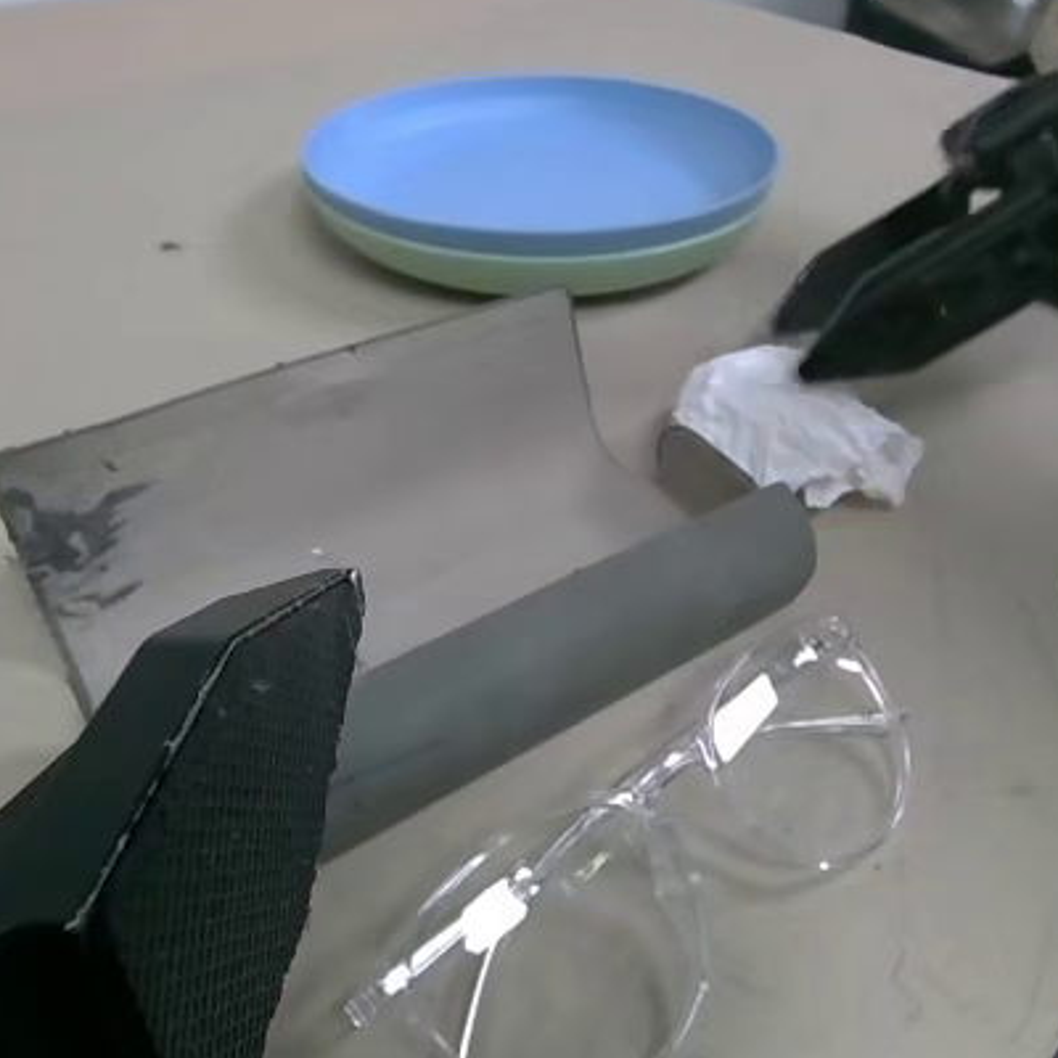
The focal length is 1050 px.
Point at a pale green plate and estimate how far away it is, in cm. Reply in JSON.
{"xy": [485, 273], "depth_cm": 35.0}
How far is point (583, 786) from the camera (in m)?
0.214
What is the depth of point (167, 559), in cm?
23.7
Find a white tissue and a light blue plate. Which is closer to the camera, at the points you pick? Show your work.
White tissue: at (821, 443), depth ≈ 27.4 cm
Light blue plate: at (532, 165), depth ≈ 44.2 cm
Depths: 27.4 < 44.2
Answer: white tissue
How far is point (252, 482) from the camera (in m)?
0.245
